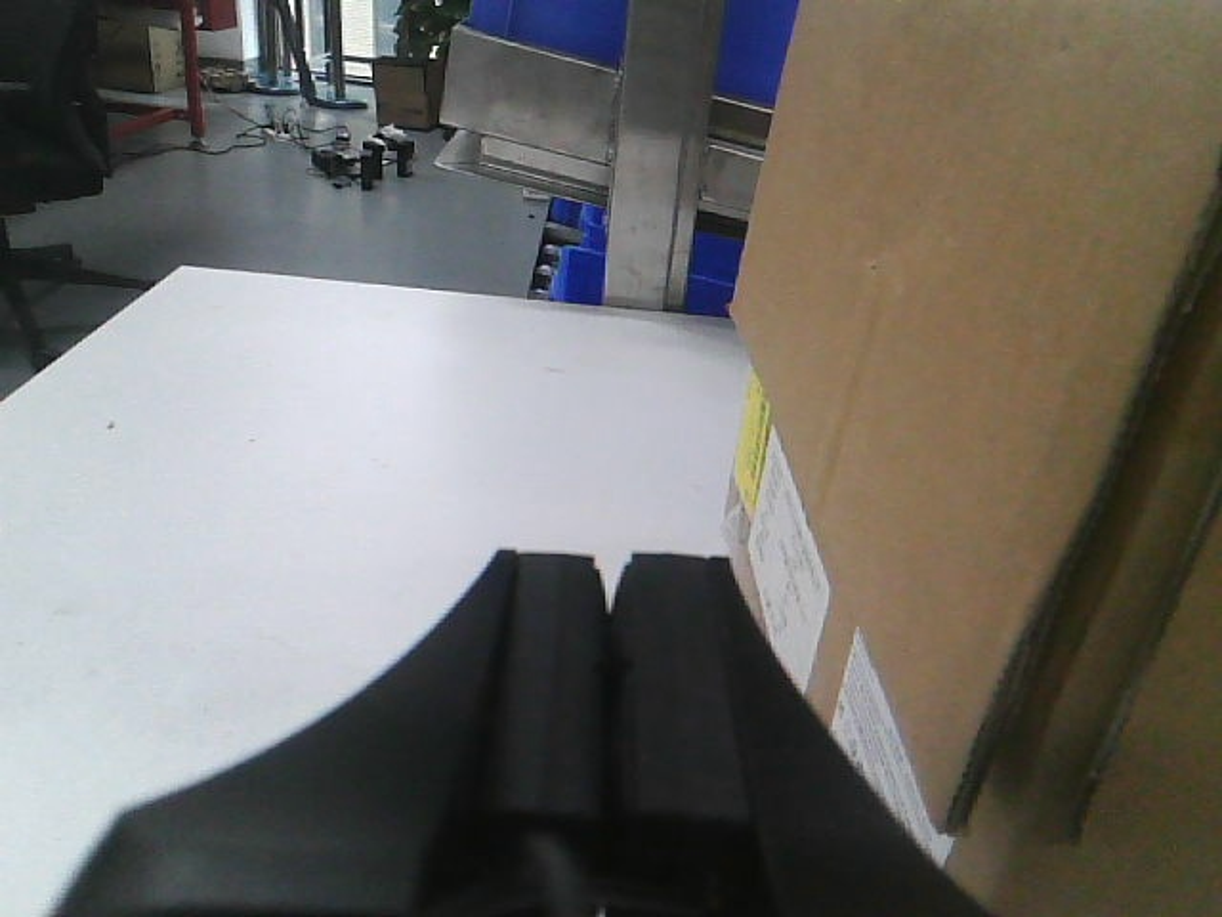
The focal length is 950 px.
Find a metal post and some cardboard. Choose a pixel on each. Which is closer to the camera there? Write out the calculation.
Metal post: at (676, 33), depth ≈ 66.1 cm
Cardboard: at (986, 182), depth ≈ 13.2 cm
Depths: 13.2 < 66.1
Answer: cardboard
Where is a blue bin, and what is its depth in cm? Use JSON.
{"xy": [749, 46], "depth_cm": 69.6}
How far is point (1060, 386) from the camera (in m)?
0.11
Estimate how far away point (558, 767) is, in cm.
7.6
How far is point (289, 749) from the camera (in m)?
0.07
